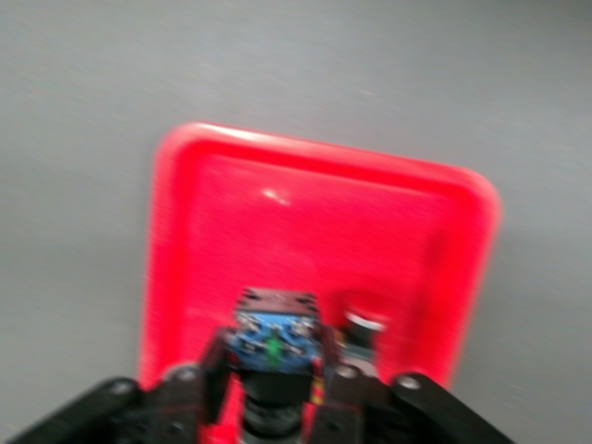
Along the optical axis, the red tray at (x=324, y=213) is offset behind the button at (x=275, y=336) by 169 millimeters.
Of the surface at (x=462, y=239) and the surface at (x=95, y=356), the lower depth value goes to the surface at (x=462, y=239).
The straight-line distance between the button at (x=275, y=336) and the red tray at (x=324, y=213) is 179 millimeters.
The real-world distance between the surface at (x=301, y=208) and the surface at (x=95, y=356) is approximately 249 millimeters.
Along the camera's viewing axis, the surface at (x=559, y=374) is 331 millimeters out.
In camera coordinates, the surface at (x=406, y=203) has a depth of 300 millimeters.
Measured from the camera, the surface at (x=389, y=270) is 315 millimeters away.
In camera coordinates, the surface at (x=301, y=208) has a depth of 305 millimeters.
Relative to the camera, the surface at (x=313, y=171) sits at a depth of 296 millimeters.
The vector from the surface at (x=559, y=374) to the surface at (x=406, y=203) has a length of 221 millimeters.
